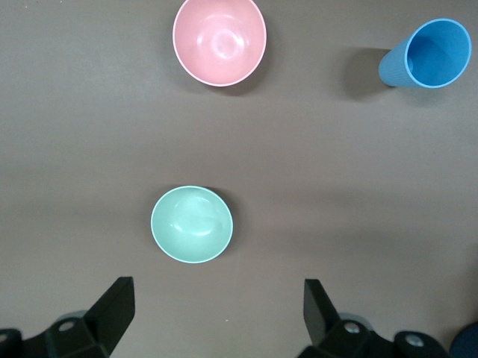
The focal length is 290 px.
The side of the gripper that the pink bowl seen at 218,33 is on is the left.
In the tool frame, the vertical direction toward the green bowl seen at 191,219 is down.
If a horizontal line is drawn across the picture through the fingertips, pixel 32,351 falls below it.
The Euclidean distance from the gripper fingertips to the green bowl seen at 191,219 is 37.0 cm.
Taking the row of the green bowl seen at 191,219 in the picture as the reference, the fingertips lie below it.
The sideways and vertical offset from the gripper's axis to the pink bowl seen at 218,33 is 2.1 cm to the left and 25.4 cm up.
